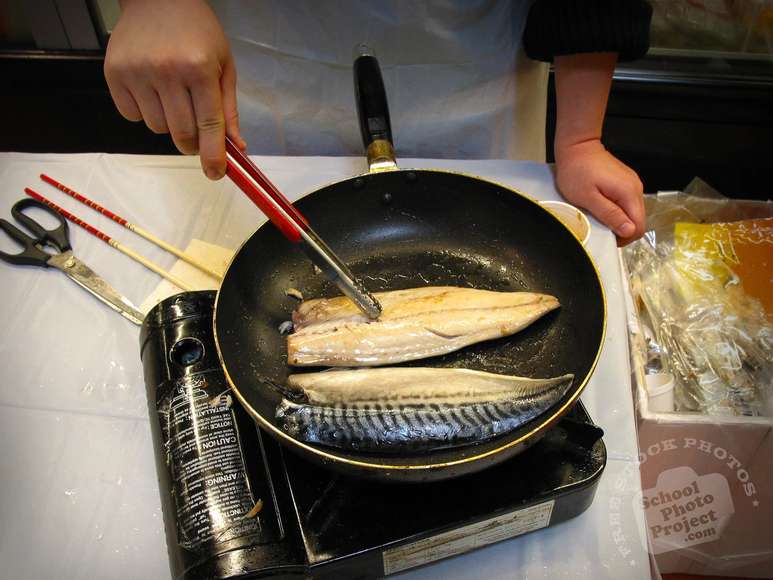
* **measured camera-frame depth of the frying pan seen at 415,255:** 57.1 cm
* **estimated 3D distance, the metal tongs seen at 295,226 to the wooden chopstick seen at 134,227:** 25.5 cm
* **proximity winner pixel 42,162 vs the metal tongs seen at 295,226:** the metal tongs seen at 295,226
